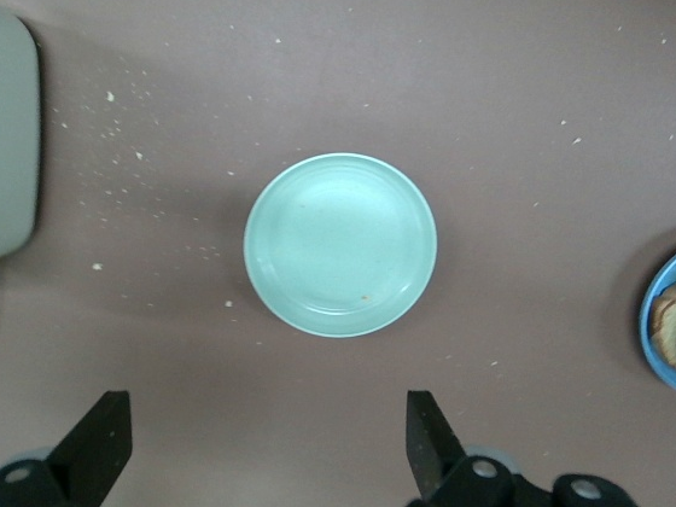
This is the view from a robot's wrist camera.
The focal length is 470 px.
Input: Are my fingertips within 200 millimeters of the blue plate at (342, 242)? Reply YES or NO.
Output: NO
